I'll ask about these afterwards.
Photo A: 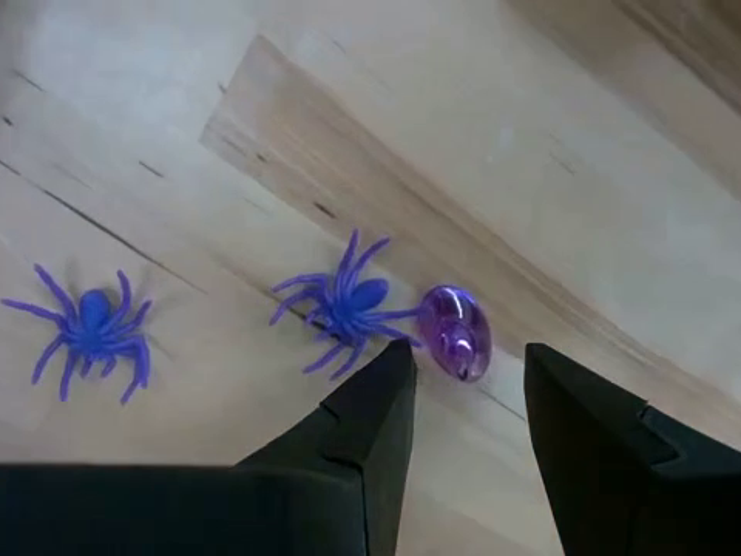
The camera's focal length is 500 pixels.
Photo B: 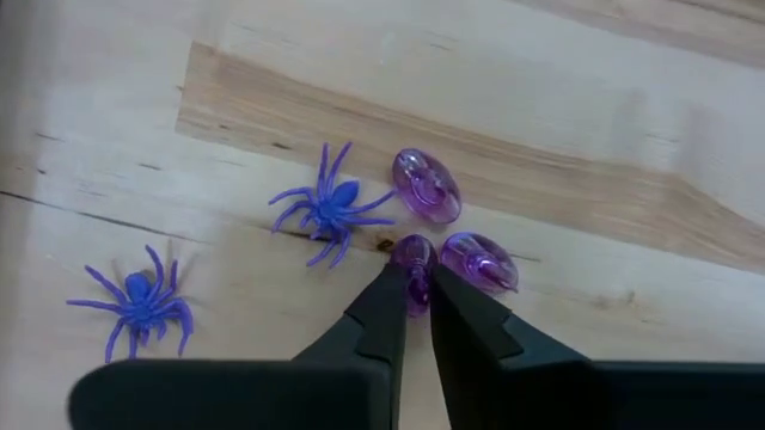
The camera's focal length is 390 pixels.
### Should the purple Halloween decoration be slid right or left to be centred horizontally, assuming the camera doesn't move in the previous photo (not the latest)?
right

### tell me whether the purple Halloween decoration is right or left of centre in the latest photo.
left

